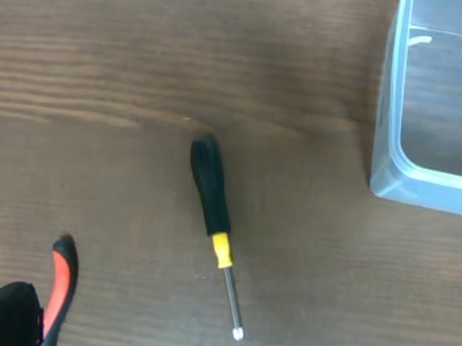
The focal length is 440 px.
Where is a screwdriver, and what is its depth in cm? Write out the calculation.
Position in the image: (206, 161)
Edge pixels: (202, 139), (236, 340)
Span in pixels = √((236 − 202)² + (340 − 139)²) = 204 px
Physical span ≈ 14.9 cm
Distance from the camera = focal length × physical span ÷ span in pixels = 440 × 14.9 ÷ 204 = 32.1 cm
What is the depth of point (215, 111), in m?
0.36
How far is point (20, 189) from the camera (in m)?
0.34
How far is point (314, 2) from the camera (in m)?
0.40
